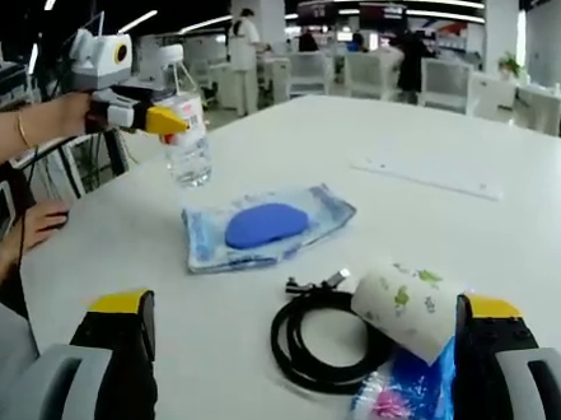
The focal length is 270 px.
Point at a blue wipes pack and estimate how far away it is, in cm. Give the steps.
Position in the image: (265, 224)
Opposite edges: (190, 239), (350, 217)
Span in the image = sqrt((350 - 190)^2 + (239 - 217)^2) = 162 px
Real span ≈ 20.3 cm
Distance = focal length * real span / span in the image = 270 * 20.3 / 162 = 33.8 cm
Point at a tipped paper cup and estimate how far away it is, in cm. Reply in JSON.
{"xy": [415, 306], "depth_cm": 15.7}
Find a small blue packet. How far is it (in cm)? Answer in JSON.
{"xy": [415, 395], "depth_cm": 13.6}
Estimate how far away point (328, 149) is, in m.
0.587
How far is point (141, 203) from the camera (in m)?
0.426
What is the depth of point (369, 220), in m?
0.357
